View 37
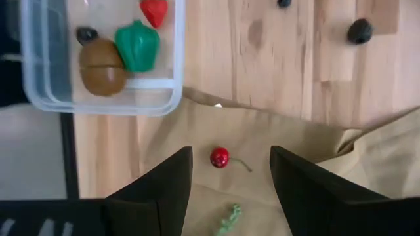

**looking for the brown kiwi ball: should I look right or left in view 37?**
left

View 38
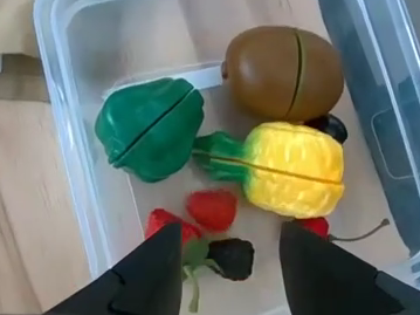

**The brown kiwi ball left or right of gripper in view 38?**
right

